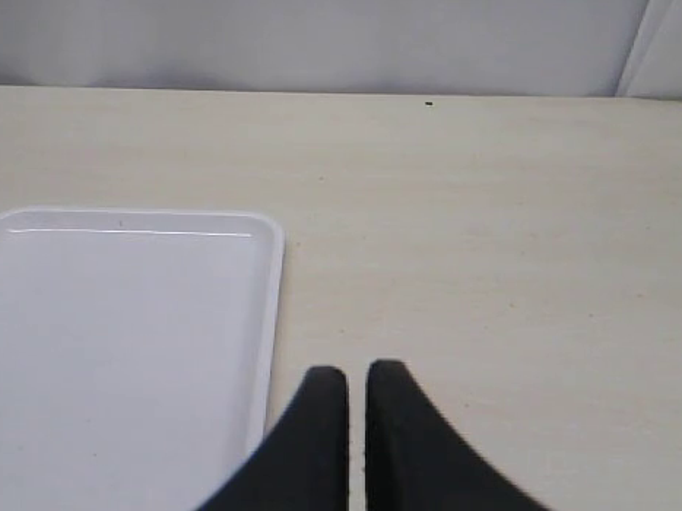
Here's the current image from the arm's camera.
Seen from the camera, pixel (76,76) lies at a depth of 0.69 m.
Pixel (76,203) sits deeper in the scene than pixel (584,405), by 0.14 m.
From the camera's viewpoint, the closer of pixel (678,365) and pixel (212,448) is pixel (212,448).
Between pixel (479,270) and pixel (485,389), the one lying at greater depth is pixel (479,270).
